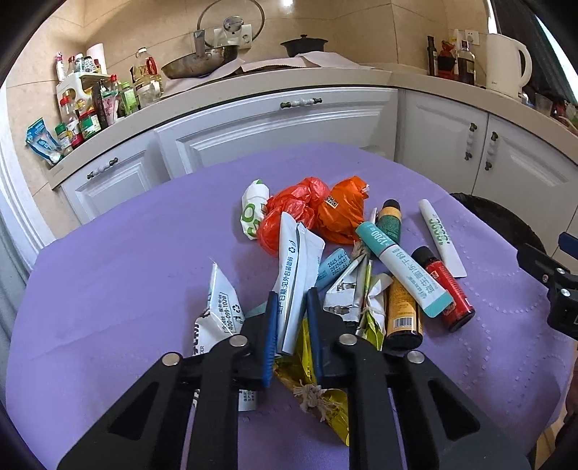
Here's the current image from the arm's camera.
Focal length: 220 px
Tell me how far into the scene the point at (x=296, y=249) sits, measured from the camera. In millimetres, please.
about 136 mm
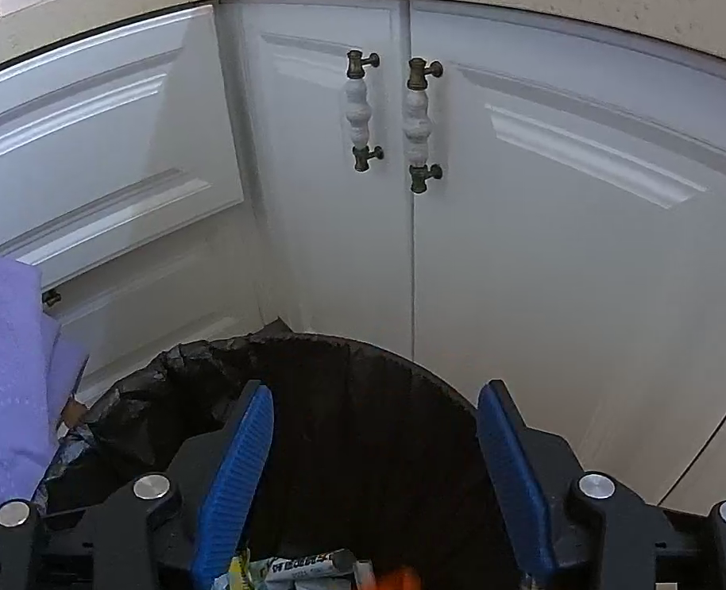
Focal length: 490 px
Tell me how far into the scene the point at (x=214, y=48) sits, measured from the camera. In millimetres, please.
about 583 mm
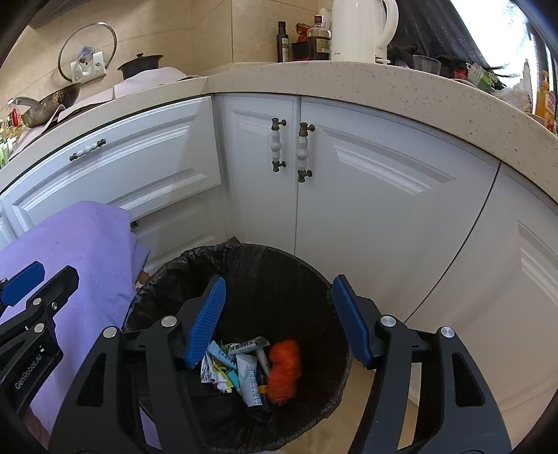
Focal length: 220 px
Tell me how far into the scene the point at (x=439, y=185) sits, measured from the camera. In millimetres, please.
about 218 mm
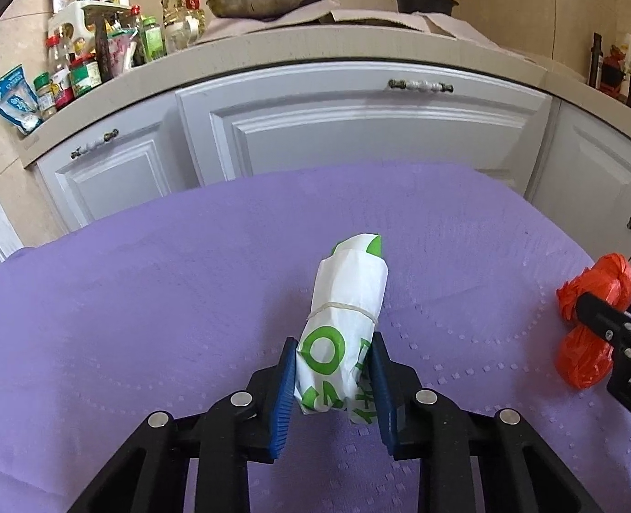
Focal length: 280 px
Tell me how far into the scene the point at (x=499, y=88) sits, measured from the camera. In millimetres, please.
about 394 mm
